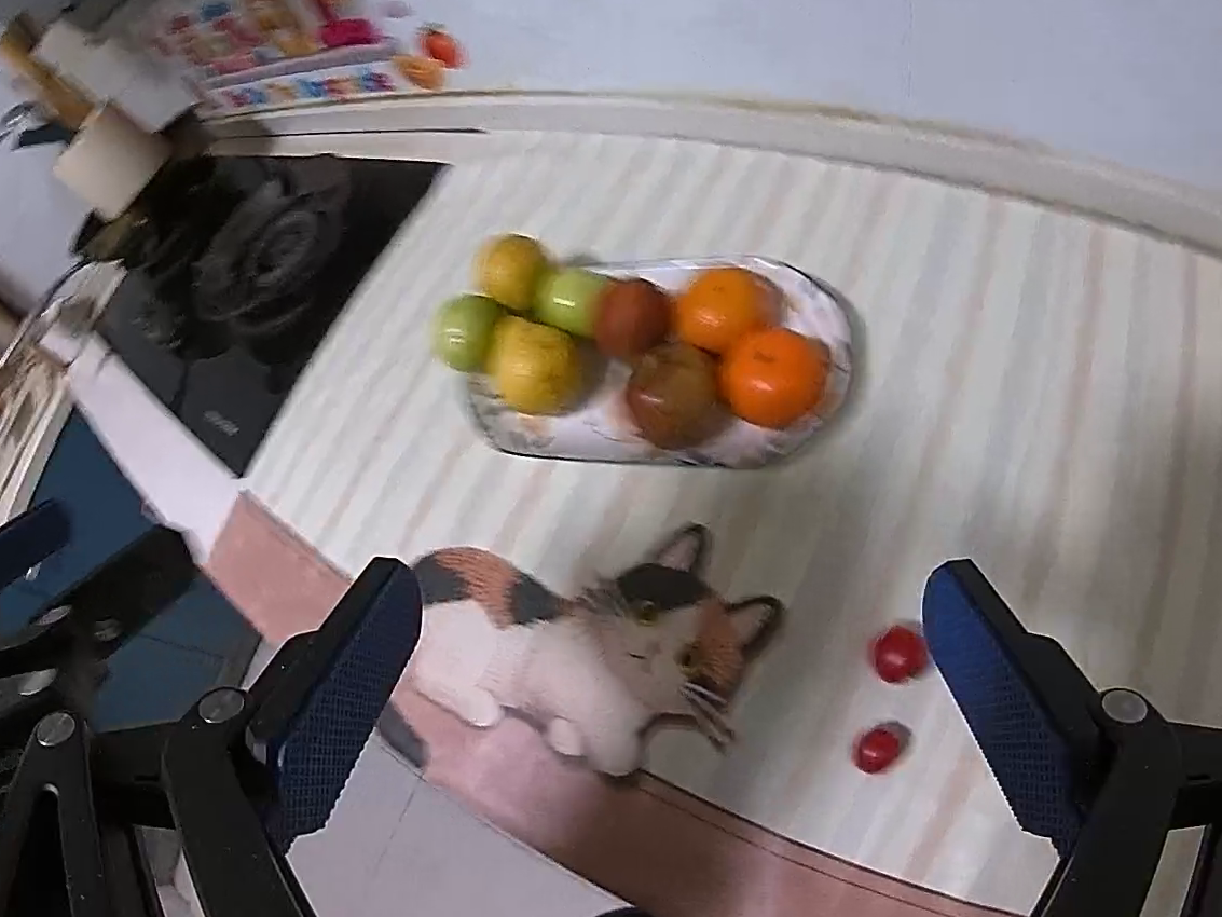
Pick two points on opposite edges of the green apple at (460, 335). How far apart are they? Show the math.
True size ≈ 5.2 cm
Opposite edges: (451, 367), (473, 295)
Size in pixels = √((473 - 451)² + (367 - 295)²) = 75 px
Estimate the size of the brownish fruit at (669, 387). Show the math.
True size ≈ 6.2 cm
Opposite edges: (664, 344), (678, 448)
Size in pixels = √((678 - 664)² + (448 - 344)²) = 105 px
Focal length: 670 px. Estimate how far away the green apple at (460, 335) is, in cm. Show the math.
Distance = focal length · true size / size in pixels = 670 · 5.2 / 75 = 46.5 cm
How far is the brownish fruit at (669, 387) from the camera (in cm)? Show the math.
Distance = focal length · true size / size in pixels = 670 · 6.2 / 105 = 39.6 cm
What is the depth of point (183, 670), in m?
1.105
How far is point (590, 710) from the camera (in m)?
0.361
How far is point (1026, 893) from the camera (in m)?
0.237
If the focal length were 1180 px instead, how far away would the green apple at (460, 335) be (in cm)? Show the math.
Distance = focal length · true size / size in pixels = 1180 · 5.2 / 75 = 81.8 cm
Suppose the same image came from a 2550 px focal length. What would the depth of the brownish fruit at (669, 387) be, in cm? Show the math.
Distance = focal length · true size / size in pixels = 2550 · 6.2 / 105 = 150.6 cm
